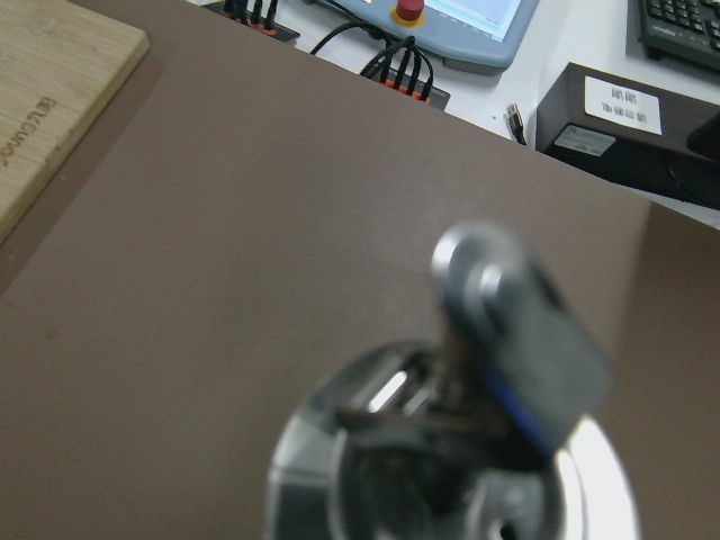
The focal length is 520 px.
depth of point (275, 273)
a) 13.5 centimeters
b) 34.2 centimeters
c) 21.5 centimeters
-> b)
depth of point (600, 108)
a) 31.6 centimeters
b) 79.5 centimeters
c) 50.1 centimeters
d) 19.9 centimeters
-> c)
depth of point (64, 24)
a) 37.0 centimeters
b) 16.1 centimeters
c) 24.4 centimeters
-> a)
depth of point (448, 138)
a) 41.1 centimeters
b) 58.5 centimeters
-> a)
